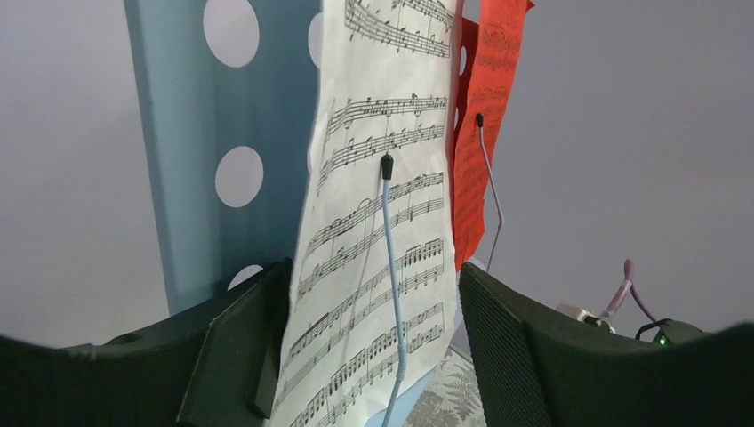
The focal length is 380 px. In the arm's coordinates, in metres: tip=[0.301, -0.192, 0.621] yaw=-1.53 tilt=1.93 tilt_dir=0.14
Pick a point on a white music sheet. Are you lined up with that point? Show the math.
White music sheet: at (347, 240)
Spot straight below the gripper: (329, 402)
Gap right in the picture: about -0.011 m (as if seen from straight overhead; perspective puts the point's pixel right of the landing spot)
Gap up in the picture: about 0.025 m
Picture right, in the arm's axes = (cos(yaw), sin(yaw)) = (cos(-1.53), sin(-1.53)) = (0.041, -0.999)
Picture up, in the arm's axes = (-sin(yaw), cos(yaw)) = (0.999, 0.041)
Move = gap right * picture right + gap up * picture up = -0.011 * (0.041, -0.999) + 0.025 * (0.999, 0.041) = (0.025, 0.012) m
Goal = tip + move = (0.301, -0.192) + (0.025, 0.012) = (0.326, -0.180) m
Length of the move = sqrt(0.025^2 + 0.012^2) = 0.028 m
Lined up (within 0.02 m)? 0.028 >= 0.02, so no
